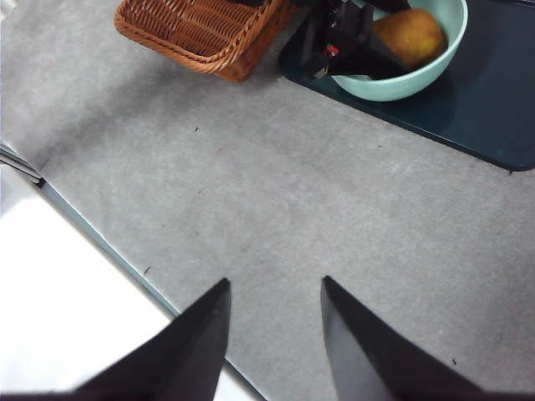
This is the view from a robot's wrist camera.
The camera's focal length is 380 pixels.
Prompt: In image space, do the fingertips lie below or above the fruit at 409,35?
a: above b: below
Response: b

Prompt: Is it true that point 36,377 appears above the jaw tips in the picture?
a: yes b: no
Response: b

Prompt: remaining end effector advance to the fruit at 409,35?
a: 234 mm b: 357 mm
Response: a

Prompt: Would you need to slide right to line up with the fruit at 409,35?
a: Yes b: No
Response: a

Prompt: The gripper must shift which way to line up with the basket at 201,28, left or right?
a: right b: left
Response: b

